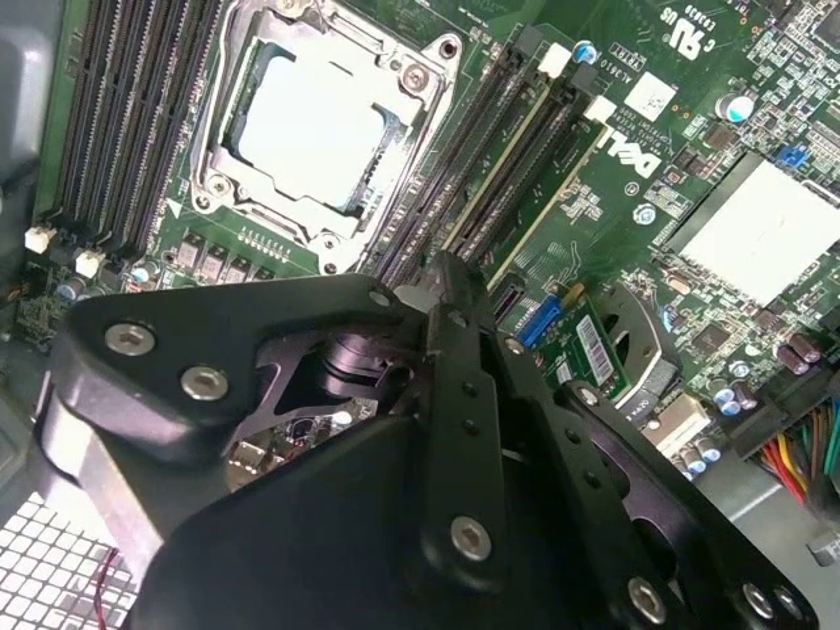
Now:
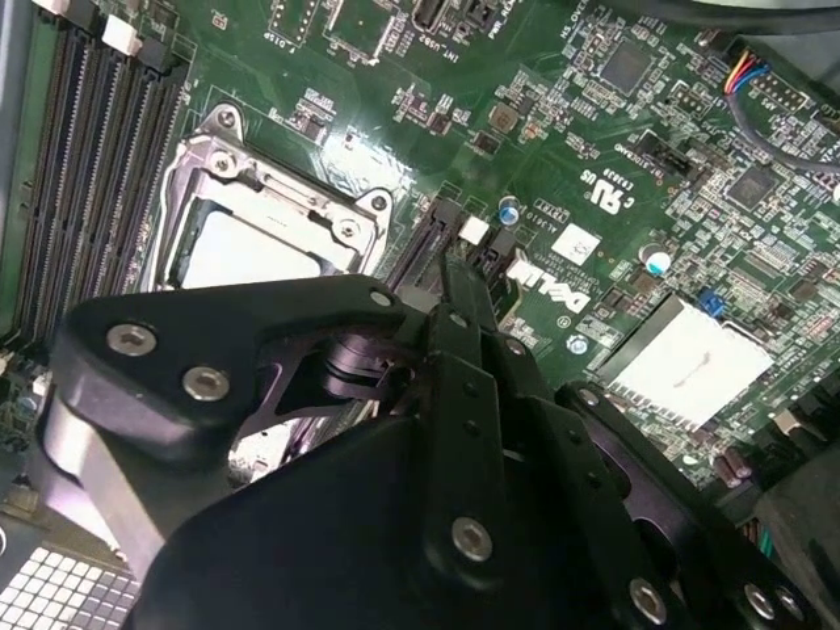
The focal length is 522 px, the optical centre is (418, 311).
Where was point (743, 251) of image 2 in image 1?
[826, 101]
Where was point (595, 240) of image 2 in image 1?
[670, 92]
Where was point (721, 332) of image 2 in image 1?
[797, 193]
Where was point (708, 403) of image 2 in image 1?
[781, 274]
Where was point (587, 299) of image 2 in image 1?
[657, 162]
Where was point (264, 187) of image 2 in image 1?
[330, 28]
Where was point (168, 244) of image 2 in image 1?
[223, 102]
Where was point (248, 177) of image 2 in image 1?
[314, 16]
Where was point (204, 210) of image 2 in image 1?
[265, 57]
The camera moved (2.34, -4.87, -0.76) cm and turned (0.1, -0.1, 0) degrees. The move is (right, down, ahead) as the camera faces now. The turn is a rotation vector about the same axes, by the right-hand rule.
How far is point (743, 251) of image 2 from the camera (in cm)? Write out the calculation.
Same point in image 1: (826, 101)
Lens distortion: small
Corrected for the turn = (826, 101) rotated by (-0.1, 0.1, 0) degrees = (827, 102)
Shift in y = 102 - 251 = -149 px
Pixels from centre = 102 - 311 = -209 px
Depth = (focal length * move down - pixels from centre * move ahead) / shift = (522 * (-4.87) - (-209) * (-0.76)) / (-149) = (-2542.14 - 158.84) / (-149) = -2700.98 / (-149) = 18.1 cm
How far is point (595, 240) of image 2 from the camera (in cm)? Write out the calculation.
Same point in image 1: (670, 92)
Lens distortion: small
Corrected for the turn = (670, 92) rotated by (-0.1, 0.1, 0) degrees = (671, 93)
Shift in y = 93 - 240 = -147 px
Pixels from centre = 93 - 311 = -218 px
Depth = (focal length * move down - pixels from centre * move ahead) / shift = (522 * (-4.87) - (-218) * (-0.76)) / (-147) = (-2542.14 - 165.68) / (-147) = -2707.82 / (-147) = 18.4 cm
